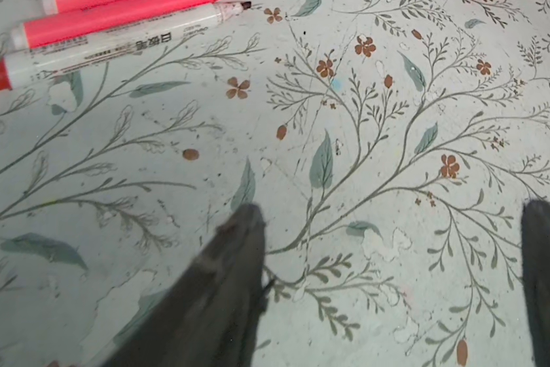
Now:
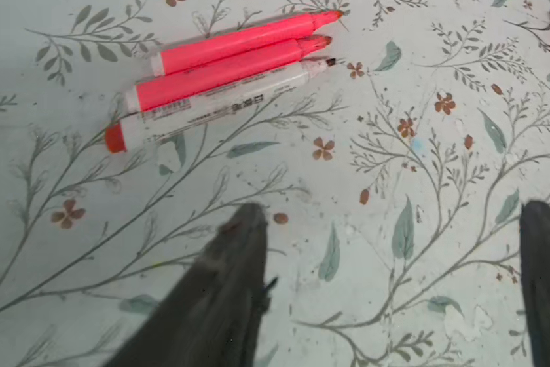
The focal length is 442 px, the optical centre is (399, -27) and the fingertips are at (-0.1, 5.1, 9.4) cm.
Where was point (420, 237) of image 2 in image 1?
[338, 167]
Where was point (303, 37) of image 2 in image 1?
out of view
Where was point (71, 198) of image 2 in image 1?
out of view
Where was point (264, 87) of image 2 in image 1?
[172, 26]
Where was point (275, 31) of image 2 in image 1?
out of view
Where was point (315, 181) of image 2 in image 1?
[228, 119]
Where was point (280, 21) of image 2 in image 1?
out of view
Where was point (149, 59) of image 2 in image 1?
out of view
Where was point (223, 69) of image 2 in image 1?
[126, 8]
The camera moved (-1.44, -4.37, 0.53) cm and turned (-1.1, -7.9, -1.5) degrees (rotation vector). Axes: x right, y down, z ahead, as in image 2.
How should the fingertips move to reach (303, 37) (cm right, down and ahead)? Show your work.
Same point in image 1: out of view, so can't triangulate
Depth by eye ≈ 29.9 cm
Right of the camera ≈ -6.5 cm
Down from the camera ≈ 4.1 cm
From the fingertips = (right, down, depth) − fingertips = (-6.5, 4.1, 29.9) − (-0.1, 5.1, 9.4) = (-6.4, -1.0, 20.5) cm
Would closing now pinch that exact spot? no
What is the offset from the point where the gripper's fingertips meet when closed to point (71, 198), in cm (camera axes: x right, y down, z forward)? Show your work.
Same point in image 1: out of view, so can't triangulate
Depth by eye ≈ 21.7 cm
Right of the camera ≈ -16.0 cm
Down from the camera ≈ 10.4 cm
From the fingertips = (right, down, depth) − fingertips = (-16.0, 10.4, 21.7) − (-0.1, 5.1, 9.4) = (-15.9, 5.3, 12.3) cm
Would closing now pinch that exact spot? no
